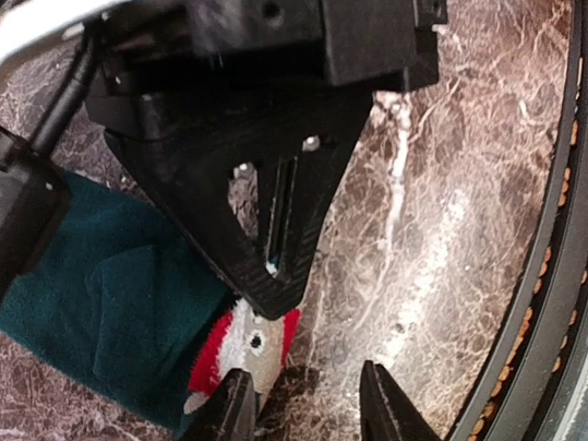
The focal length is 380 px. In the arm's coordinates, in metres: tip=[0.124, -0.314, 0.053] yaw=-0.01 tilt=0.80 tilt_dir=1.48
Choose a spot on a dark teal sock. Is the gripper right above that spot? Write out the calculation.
Dark teal sock: pixel (119, 305)
Where the gripper would land: (296, 362)
Error right in the image ≈ -0.067 m
Error up in the image ≈ 0.020 m
Image right, in the arm's axes = (cos(yaw), sin(yaw)) = (cos(-0.01), sin(-0.01)) = (1.000, -0.010)
Image up, in the arm's axes = (-sin(yaw), cos(yaw)) = (0.010, 1.000)
Move = error right × image right + error up × image up = -0.067 × (1.000, -0.010) + 0.020 × (0.010, 1.000) = (-0.067, 0.021) m
Goal = tip + move = (0.124, -0.314) + (-0.067, 0.021) = (0.057, -0.293) m
Distance to move = √((-0.067)² + 0.021²) = 0.070 m
Lined up (within 0.02 m)? 0.070 ≥ 0.02, so no
